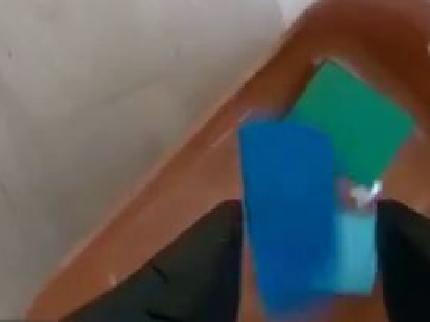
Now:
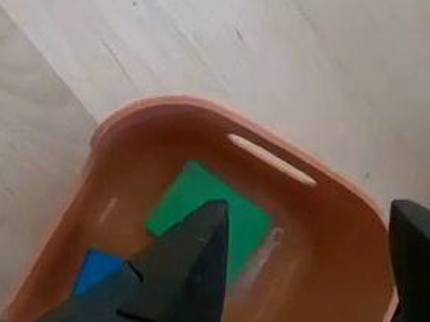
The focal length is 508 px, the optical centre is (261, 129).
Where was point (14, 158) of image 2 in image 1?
[187, 16]
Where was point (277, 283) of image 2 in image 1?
hidden
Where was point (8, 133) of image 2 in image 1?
out of view
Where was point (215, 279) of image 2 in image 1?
on the gripper
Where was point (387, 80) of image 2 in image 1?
out of view
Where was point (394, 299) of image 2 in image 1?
out of view
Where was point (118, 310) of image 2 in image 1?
on the gripper
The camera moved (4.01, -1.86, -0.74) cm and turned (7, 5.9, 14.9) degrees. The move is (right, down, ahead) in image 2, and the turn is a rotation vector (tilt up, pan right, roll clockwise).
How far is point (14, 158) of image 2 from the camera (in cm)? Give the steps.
Match in image 1: (187, 16)
Lens distortion: small
Without the rotation = (187, 16) rotated by (-7, -5.9, -14.9) degrees = (116, 107)
Shift in x = 116 - 14 = 102 px
Pixels from centre = 116 - 261 = -145 px
Depth = (focal length * move right - pixels from centre * move ahead) / shift = (508 * 4.01 - (-145) * (-0.74)) / 102 = (2037.08 - 107.3) / 102 = 1929.78 / 102 = 18.9 cm
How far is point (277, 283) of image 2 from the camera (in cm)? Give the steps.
Match in image 1: hidden, so can't triangulate
Depth by eye: about 20.5 cm
